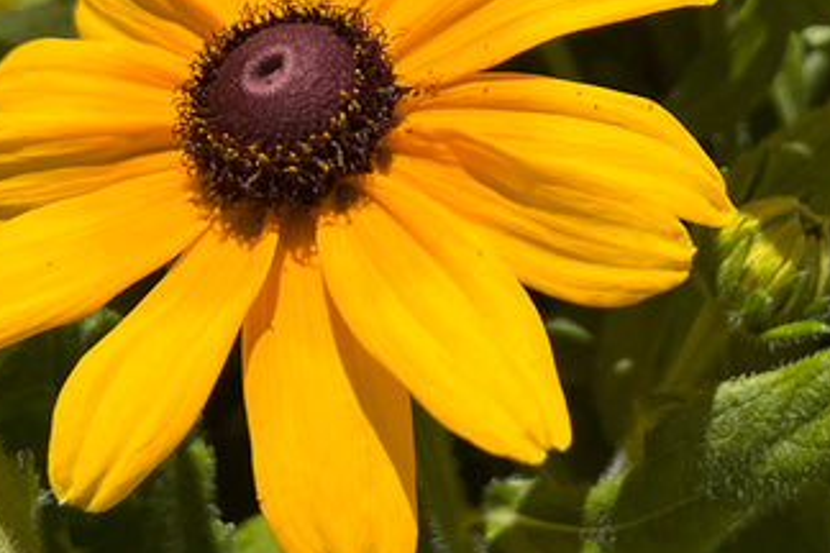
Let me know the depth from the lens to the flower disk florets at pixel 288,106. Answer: 265 millimeters
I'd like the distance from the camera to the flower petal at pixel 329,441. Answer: 252 millimeters
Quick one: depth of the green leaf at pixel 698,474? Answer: 283 millimeters
